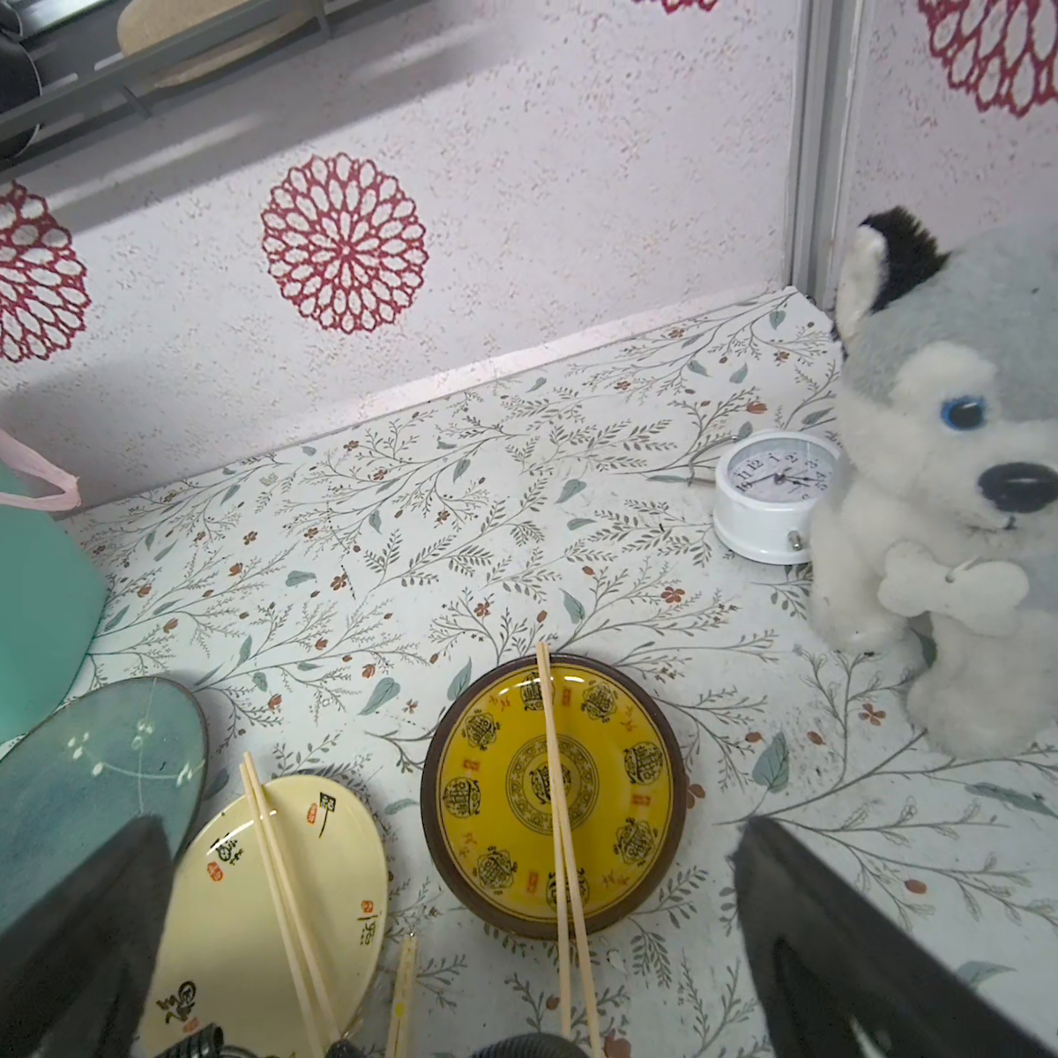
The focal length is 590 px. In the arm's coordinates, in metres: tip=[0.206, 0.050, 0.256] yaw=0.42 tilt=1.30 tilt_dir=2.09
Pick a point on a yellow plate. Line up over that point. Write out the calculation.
Yellow plate: at (622, 778)
Spot straight below the gripper: below the picture
Error right in the picture ≈ 0.014 m
Error up in the picture ≈ 0.121 m
Picture right, in the arm's axes = (cos(yaw), sin(yaw)) = (cos(0.42), sin(0.42)) = (0.913, 0.408)
Picture up, in the arm's axes = (-sin(yaw), cos(yaw)) = (-0.408, 0.913)
Move = error right · picture right + error up · picture up = 0.014 · (0.913, 0.408) + 0.121 · (-0.408, 0.913) = (-0.037, 0.116) m
New position = tip + move = (0.206, 0.050) + (-0.037, 0.116) = (0.169, 0.166) m
Length of the move = √((-0.037)² + 0.116²) = 0.122 m
Lined up to begin with (within 0.02 m)? 0.122 ≥ 0.02, so no
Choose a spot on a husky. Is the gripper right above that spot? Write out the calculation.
Husky: at (1017, 413)
Spot straight below the gripper: below the picture
Error right in the picture ≈ 0.189 m
Error up in the picture ≈ 0.151 m
Picture right, in the arm's axes = (cos(yaw), sin(yaw)) = (cos(0.42), sin(0.42)) = (0.913, 0.408)
Picture up, in the arm's axes = (-sin(yaw), cos(yaw)) = (-0.408, 0.913)
Move = error right · picture right + error up · picture up = 0.189 · (0.913, 0.408) + 0.151 · (-0.408, 0.913) = (0.111, 0.215) m
New position = tip + move = (0.206, 0.050) + (0.111, 0.215) = (0.317, 0.265) m
Length of the move = √(0.111² + 0.215²) = 0.242 m
Lined up (within 0.02 m)? 0.242 ≥ 0.02, so no
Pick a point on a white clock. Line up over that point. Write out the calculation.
White clock: at (772, 495)
Spot straight below the gripper: below the picture
Error right in the picture ≈ 0.151 m
Error up in the picture ≈ 0.277 m
Picture right, in the arm's axes = (cos(yaw), sin(yaw)) = (cos(0.42), sin(0.42)) = (0.913, 0.408)
Picture up, in the arm's axes = (-sin(yaw), cos(yaw)) = (-0.408, 0.913)
Move = error right · picture right + error up · picture up = 0.151 · (0.913, 0.408) + 0.277 · (-0.408, 0.913) = (0.025, 0.315) m
New position = tip + move = (0.206, 0.050) + (0.025, 0.315) = (0.231, 0.365) m
Length of the move = √(0.025² + 0.315²) = 0.316 m
Lined up to begin with (within 0.02 m)? 0.316 ≥ 0.02, so no
